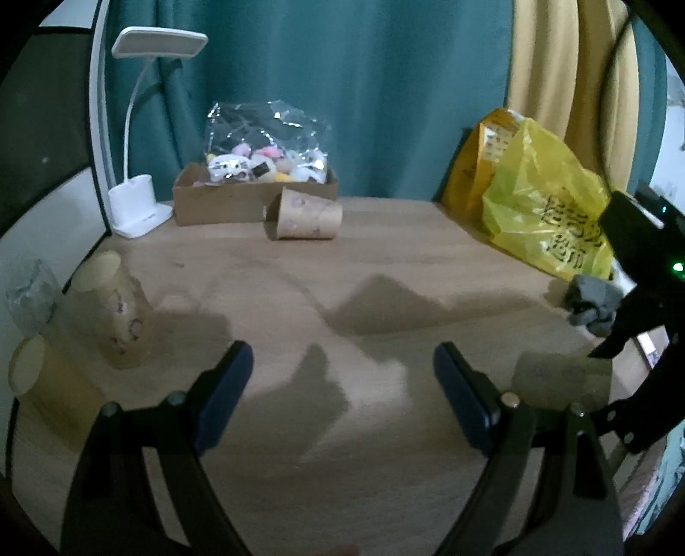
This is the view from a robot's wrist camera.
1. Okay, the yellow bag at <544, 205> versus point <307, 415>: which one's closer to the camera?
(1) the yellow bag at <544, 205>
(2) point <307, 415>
2
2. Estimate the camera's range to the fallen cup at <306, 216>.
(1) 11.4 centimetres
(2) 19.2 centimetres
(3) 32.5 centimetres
3
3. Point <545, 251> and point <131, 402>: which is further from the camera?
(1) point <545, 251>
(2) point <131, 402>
1
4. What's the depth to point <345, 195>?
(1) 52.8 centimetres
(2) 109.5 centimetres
1
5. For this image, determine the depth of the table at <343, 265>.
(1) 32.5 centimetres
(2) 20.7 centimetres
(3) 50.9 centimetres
1
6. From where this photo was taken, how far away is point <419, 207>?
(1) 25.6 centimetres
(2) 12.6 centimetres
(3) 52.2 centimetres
3
